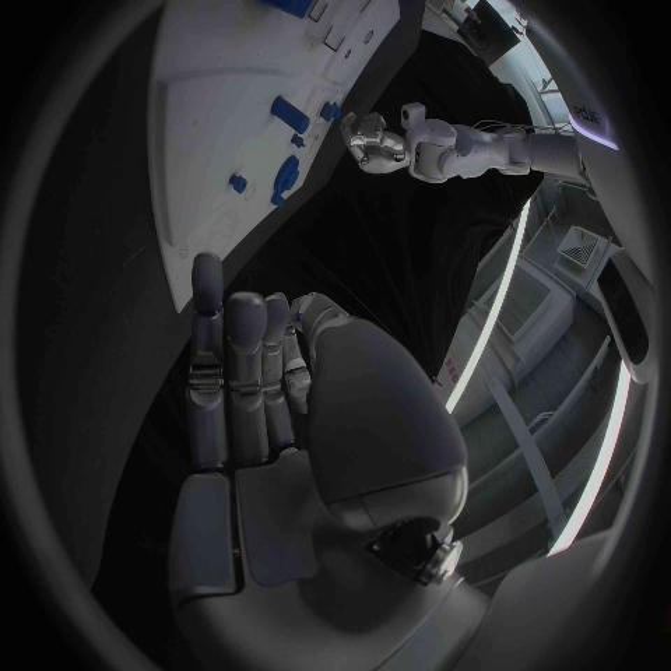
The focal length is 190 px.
nearer the camera, the surface at x=246, y=195 or the surface at x=270, y=192 - the surface at x=246, y=195
which nearer the surface at x=494, y=393 vs the surface at x=214, y=153 - the surface at x=214, y=153
the surface at x=182, y=337 range from camera - 269 millimeters
sensor-to-surface at x=264, y=129 distance - 137 millimeters
estimated depth of the surface at x=193, y=210 - 120 millimeters
Distance (the surface at x=270, y=192, the surface at x=182, y=337) - 253 millimeters
